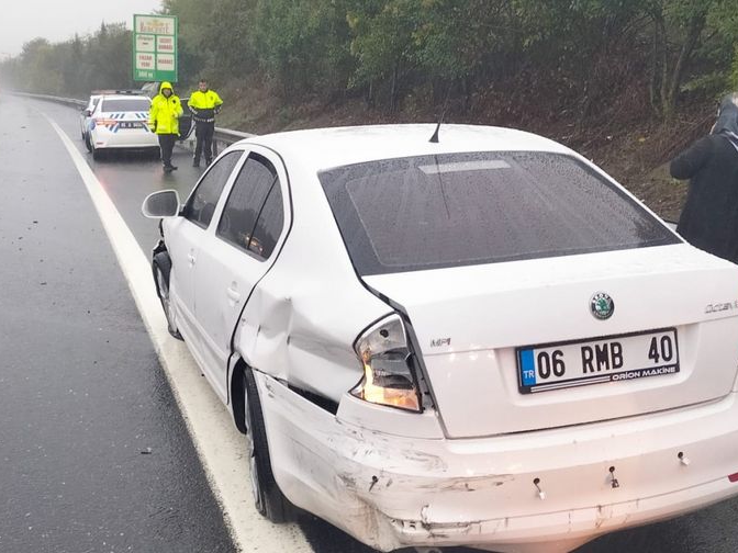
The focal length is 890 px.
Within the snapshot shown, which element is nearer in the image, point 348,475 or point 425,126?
point 348,475

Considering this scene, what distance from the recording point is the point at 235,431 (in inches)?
170

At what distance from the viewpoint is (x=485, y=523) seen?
2.63 meters

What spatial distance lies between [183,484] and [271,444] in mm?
896

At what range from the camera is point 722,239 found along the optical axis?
5.17 m

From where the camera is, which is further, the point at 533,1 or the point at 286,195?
the point at 533,1

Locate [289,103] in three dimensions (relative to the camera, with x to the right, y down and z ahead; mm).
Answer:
(-2620, -5687, 29328)

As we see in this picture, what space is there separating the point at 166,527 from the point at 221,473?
464 millimetres

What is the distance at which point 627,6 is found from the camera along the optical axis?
11906 millimetres

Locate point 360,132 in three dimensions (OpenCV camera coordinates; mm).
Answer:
(-39, -682, 4223)

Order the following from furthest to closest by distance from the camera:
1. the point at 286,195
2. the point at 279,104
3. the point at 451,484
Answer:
the point at 279,104 > the point at 286,195 > the point at 451,484

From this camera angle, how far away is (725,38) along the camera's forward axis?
10338 mm

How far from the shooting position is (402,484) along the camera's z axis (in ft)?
8.58

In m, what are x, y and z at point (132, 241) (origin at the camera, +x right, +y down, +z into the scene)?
(-2.63, -0.38, 9.85)

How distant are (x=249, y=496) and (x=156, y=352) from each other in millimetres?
2339

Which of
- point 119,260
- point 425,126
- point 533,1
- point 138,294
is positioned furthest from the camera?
point 533,1

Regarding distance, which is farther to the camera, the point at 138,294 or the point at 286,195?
the point at 138,294

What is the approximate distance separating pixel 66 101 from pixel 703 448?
70.1 metres

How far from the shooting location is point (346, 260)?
301 cm

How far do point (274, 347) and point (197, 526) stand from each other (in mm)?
847

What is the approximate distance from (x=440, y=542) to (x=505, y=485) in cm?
26

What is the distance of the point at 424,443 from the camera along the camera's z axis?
266cm

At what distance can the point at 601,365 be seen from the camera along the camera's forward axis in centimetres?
278
